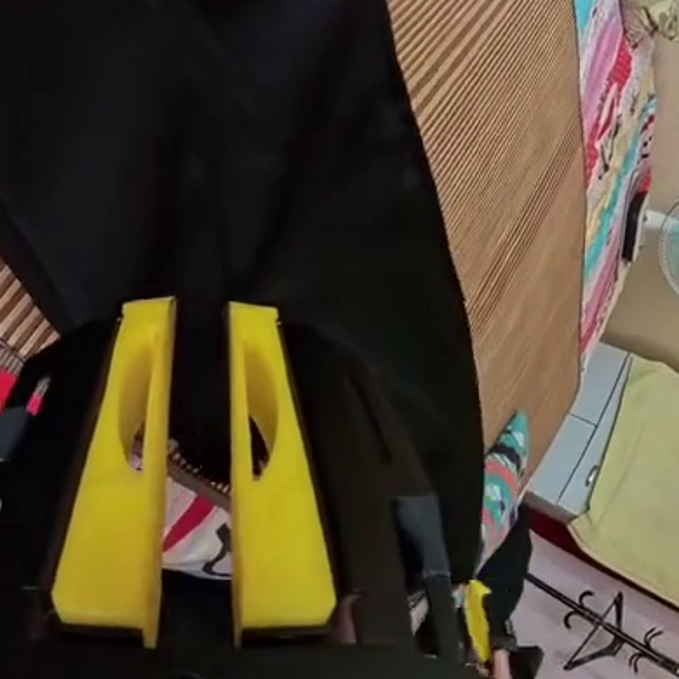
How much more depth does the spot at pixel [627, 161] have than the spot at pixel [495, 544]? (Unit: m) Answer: 0.217
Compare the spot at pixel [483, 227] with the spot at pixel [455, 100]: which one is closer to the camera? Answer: spot at pixel [455, 100]
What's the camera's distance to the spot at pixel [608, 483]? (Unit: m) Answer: 1.947
